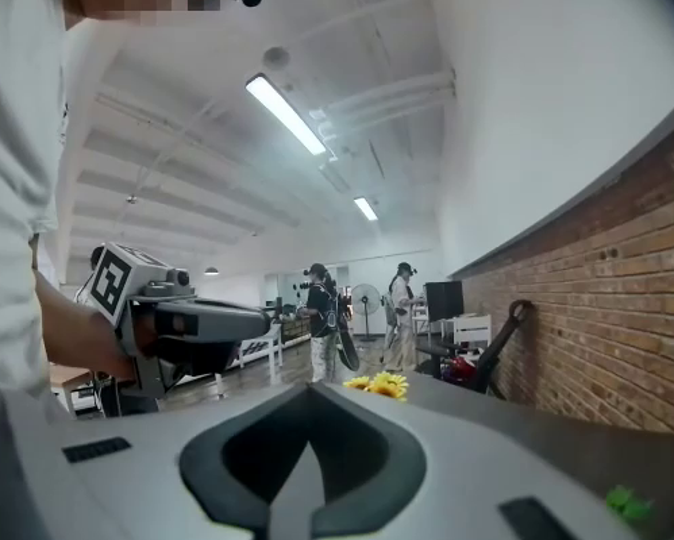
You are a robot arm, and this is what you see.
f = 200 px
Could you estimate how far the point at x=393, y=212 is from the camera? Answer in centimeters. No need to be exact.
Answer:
540 cm
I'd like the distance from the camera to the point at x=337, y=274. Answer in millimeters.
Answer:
5910 mm
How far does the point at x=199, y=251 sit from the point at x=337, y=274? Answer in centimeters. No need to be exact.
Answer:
428 cm
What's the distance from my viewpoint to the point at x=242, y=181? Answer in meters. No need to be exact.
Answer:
3.72 m
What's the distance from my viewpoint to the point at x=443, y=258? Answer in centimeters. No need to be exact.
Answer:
477 cm
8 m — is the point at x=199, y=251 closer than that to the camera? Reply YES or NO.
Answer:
YES
